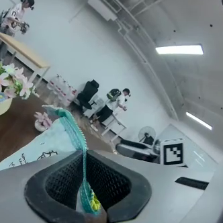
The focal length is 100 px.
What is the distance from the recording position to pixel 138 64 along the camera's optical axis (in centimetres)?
366.8

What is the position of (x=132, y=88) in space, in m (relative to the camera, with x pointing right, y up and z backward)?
(0.840, 0.886, -3.999)

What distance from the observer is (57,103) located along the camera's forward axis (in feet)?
8.029

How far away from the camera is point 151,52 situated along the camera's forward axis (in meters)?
3.471

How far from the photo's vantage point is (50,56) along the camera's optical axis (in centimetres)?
247.0

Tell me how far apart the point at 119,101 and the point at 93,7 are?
312.4 cm

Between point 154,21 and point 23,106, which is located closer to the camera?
point 23,106

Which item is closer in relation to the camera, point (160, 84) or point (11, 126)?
point (11, 126)

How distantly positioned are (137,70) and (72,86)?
8.082 ft

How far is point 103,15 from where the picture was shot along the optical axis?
7.598 ft

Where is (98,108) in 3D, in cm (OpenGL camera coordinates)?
(-43.7, 10.0, -345.7)

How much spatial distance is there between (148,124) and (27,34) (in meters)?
6.222

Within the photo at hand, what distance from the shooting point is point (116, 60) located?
10.817 ft

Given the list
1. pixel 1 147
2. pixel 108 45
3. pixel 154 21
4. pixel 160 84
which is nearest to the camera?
pixel 1 147

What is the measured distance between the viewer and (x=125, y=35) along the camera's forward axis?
2616 mm

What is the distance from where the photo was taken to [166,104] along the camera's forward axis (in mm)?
5129

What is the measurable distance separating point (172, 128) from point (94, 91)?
470.0 cm

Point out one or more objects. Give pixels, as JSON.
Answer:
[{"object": "mint-green pencil pouch", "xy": [58, 131]}]
